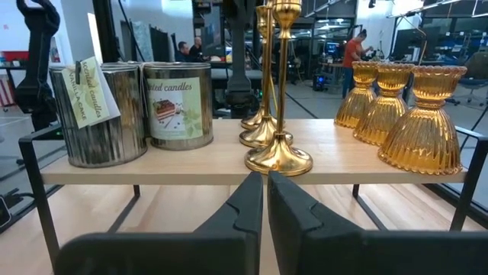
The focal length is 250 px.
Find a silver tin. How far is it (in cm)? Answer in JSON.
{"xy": [178, 80], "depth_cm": 25.7}
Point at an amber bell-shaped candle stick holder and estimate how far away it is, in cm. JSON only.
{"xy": [419, 149], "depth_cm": 23.4}
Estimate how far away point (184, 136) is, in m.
0.277
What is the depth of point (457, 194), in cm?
43.1
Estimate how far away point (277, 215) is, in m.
0.085
